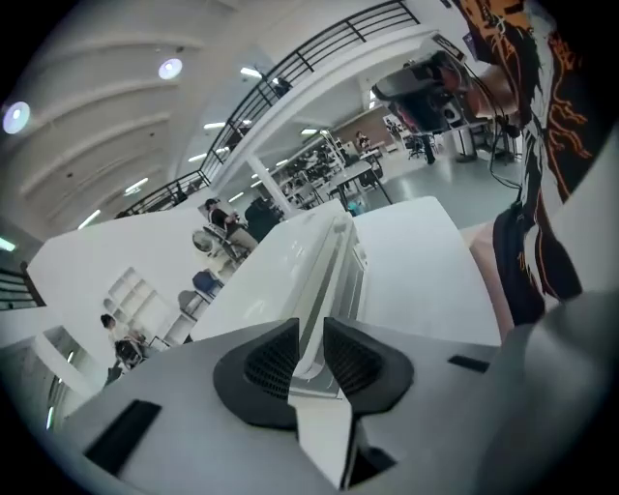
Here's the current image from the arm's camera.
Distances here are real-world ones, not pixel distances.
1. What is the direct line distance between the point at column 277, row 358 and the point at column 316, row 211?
Measured point to point, the point at column 277, row 358 and the point at column 316, row 211 are 13.7 in apart.
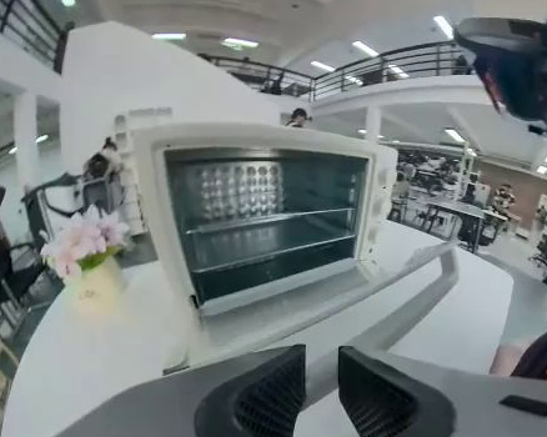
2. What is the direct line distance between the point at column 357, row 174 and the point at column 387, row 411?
Measured point to point, the point at column 357, row 174 and the point at column 387, row 411 are 14.4 in apart.
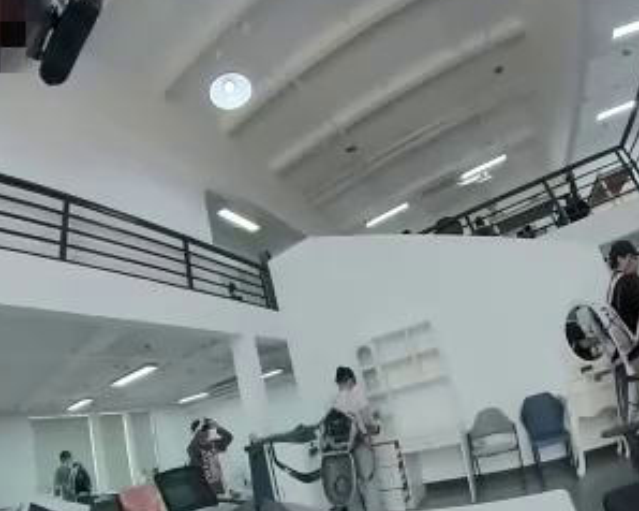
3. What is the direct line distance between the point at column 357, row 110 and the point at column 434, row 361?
Measured point to point, the point at column 357, row 110 and the point at column 434, row 361 are 154.3 in apart.
